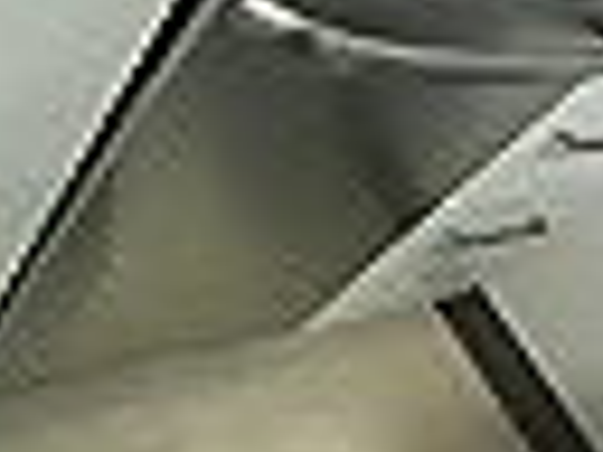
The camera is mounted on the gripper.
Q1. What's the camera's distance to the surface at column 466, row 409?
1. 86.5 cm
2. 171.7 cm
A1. 2

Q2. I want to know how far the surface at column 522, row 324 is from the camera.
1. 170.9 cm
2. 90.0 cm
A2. 1

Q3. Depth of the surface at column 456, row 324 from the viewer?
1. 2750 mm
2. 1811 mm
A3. 2

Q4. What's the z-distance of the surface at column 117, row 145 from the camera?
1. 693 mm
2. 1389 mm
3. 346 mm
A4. 1

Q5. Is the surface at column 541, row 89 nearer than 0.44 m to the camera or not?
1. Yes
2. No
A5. 2

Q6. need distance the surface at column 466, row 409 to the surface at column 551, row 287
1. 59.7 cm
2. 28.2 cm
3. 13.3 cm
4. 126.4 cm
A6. 2

